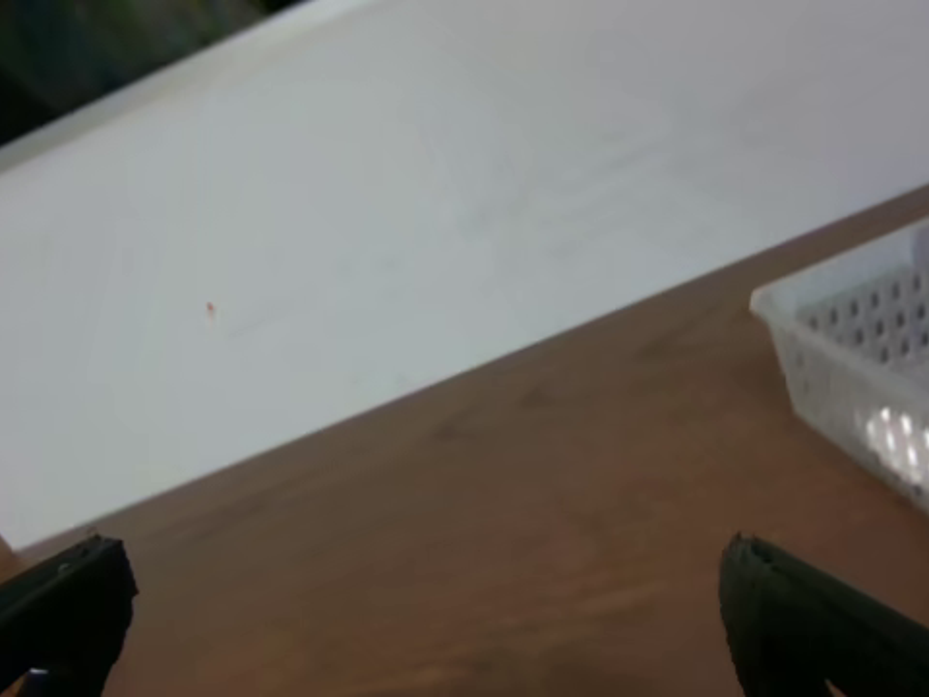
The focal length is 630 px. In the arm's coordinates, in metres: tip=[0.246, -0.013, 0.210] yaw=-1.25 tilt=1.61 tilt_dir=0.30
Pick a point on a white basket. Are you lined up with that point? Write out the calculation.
White basket: pixel (899, 320)
Where the gripper would land if it went straight down: below the picture
Gap right in the picture ≈ 0.255 m
Gap up in the picture ≈ 0.291 m
Picture right, in the arm's axes = (cos(yaw), sin(yaw)) = (cos(-1.25), sin(-1.25)) = (0.315, -0.949)
Picture up, in the arm's axes = (-sin(yaw), cos(yaw)) = (0.949, 0.315)
Move = gap right · picture right + gap up · picture up = 0.255 · (0.315, -0.949) + 0.291 · (0.949, 0.315) = (0.356, -0.150) m
New position = tip + move = (0.246, -0.013) + (0.356, -0.150) = (0.602, -0.163) m
Length of the move = √(0.356² + (-0.150)²) = 0.386 m
Lined up (within 0.02 m)? 0.386 ≥ 0.02, so no
